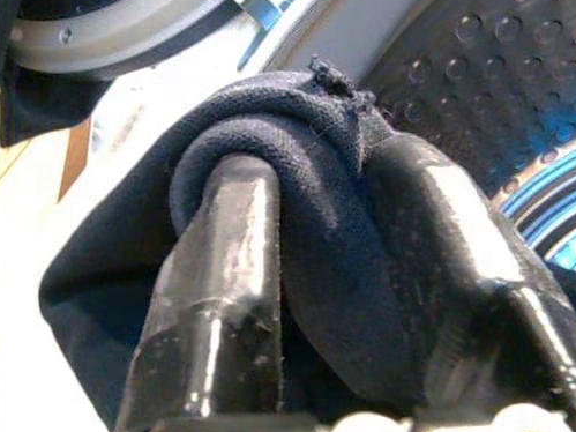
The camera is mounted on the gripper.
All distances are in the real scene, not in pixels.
What is the direct line distance between the spot at pixel (485,9) and the spot at pixel (191,117)? Tell me briefly.
About 30.5 cm.
I'd like the distance from the camera to the spot at pixel (191,117). Tell me briefly.
It's about 9.5 cm away.
i need the depth for the spot at pixel (485,9)
Tell me briefly.
About 32.2 cm from the camera.
